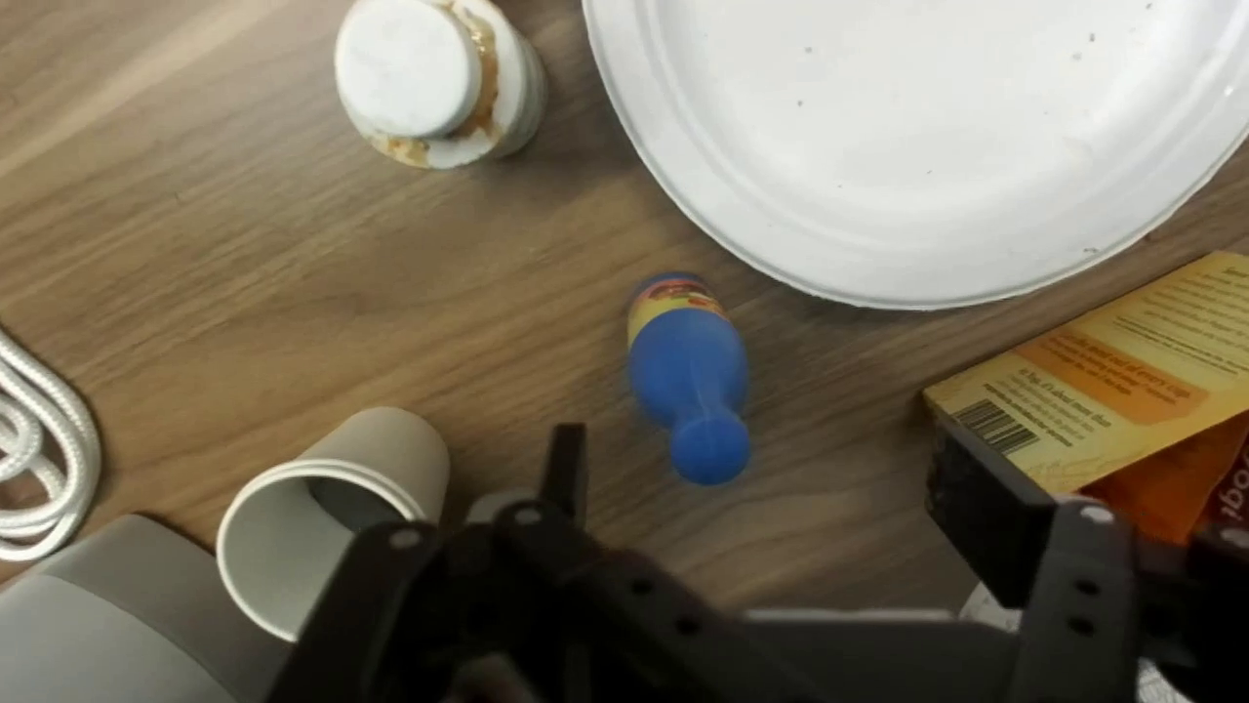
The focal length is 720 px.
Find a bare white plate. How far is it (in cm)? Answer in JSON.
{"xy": [878, 147], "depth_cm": 23.6}
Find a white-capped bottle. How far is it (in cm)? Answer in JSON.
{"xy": [439, 82], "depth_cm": 14.0}
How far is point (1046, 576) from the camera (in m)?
0.095
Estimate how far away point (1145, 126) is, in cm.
22.8
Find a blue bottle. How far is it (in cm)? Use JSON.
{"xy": [688, 371], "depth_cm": 17.0}
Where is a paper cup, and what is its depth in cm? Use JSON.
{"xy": [331, 517], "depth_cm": 25.8}
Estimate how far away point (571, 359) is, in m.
0.259
